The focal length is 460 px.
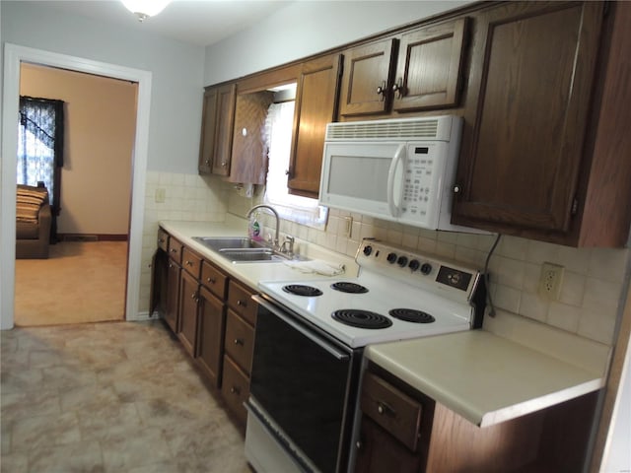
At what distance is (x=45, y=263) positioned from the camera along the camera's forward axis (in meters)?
5.54

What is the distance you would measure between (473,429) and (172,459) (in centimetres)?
147

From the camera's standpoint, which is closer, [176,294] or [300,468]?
[300,468]

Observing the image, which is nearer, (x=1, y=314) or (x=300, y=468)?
(x=300, y=468)

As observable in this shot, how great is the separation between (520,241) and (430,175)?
43 cm

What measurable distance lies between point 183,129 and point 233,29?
980 mm

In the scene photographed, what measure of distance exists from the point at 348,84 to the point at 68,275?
4318 mm

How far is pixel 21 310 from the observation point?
3865 millimetres

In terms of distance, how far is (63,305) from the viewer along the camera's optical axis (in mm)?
4109

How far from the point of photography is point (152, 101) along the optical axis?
374 cm

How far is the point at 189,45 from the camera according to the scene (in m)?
3.84

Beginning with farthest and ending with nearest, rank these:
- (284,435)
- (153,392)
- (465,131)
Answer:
(153,392) → (284,435) → (465,131)

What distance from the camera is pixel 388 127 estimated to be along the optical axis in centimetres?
175

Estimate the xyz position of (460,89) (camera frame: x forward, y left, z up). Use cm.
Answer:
(156, -50, 50)

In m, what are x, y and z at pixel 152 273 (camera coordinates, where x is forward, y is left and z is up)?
(3.89, 1.38, -0.31)

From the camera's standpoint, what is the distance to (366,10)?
6.82ft

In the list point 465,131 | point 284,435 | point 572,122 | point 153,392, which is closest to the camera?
point 572,122

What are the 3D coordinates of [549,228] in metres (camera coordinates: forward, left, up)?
(1.29, -0.66, 0.02)

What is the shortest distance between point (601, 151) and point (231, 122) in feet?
8.72

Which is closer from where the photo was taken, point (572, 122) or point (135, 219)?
point (572, 122)

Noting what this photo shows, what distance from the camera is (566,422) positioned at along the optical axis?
1507 mm

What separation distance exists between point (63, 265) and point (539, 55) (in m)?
5.65

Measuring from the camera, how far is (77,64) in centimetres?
344
